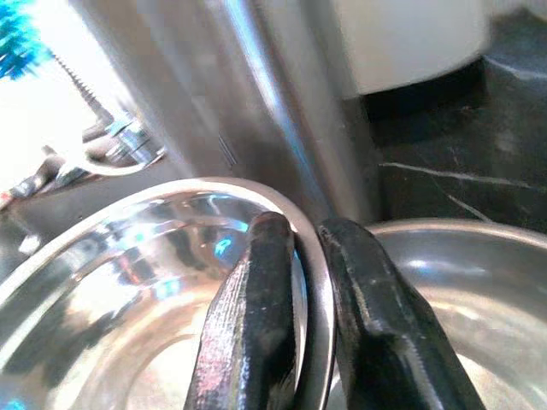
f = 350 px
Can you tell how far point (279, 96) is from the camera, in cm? 15.6 cm, roughly.
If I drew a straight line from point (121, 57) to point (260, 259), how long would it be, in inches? That's roughly 5.6 in.
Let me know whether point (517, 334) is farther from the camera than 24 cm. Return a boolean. false
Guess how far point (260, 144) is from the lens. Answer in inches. Estimated at 6.8 in.
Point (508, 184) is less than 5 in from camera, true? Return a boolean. false
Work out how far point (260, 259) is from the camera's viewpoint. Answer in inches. I'd say 2.8 in.
